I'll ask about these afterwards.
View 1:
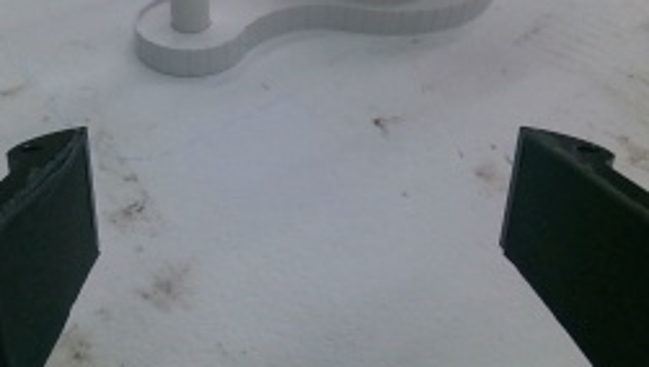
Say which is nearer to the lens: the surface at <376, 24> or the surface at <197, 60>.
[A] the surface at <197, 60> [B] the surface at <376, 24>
A
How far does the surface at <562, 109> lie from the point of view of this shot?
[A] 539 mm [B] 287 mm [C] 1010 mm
B
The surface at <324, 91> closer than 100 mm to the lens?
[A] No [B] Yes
A
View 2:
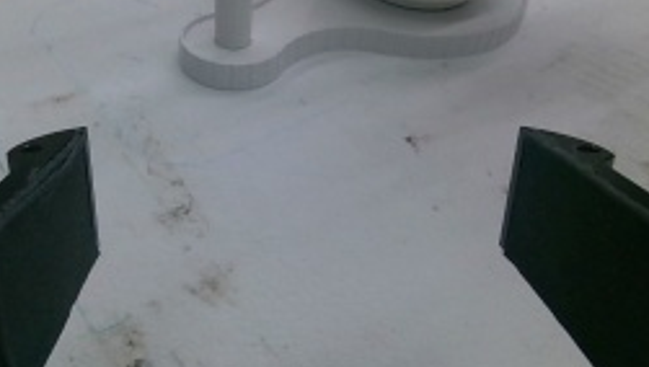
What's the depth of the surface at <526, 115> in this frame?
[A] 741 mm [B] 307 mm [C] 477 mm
B
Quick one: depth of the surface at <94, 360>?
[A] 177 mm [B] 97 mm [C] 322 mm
A
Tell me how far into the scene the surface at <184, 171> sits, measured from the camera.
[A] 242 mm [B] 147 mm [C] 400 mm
A
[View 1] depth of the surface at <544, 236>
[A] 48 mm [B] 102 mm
B
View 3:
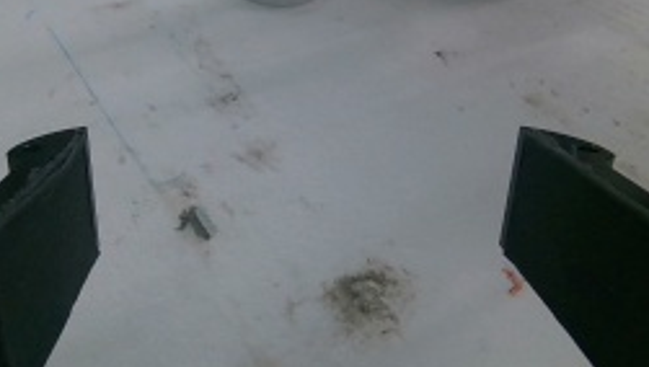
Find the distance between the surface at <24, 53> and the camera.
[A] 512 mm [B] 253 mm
B
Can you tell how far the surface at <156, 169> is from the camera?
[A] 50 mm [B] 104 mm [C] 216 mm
C
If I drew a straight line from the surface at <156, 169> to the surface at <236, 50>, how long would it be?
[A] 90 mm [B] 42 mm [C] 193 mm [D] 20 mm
A
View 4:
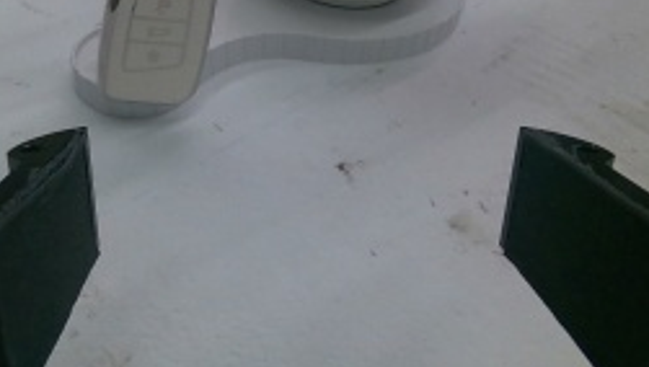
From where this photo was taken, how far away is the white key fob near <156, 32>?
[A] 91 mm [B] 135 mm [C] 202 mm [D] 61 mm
C
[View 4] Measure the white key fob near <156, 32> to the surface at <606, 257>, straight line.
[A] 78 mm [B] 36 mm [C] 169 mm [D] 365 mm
C
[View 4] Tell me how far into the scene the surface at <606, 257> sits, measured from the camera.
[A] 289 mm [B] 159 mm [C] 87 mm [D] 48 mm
C
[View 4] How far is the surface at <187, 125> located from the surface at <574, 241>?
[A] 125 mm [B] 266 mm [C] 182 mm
C
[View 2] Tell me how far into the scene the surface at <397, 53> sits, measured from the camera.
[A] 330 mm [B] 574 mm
A
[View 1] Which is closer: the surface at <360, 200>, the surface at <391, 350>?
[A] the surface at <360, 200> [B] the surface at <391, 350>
B
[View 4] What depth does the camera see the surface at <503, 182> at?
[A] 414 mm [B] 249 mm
B
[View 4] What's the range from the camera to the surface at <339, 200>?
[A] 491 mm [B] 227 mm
B
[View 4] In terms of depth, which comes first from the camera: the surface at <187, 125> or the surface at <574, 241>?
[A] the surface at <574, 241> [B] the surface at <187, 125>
A
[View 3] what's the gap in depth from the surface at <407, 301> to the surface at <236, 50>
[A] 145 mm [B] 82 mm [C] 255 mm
B
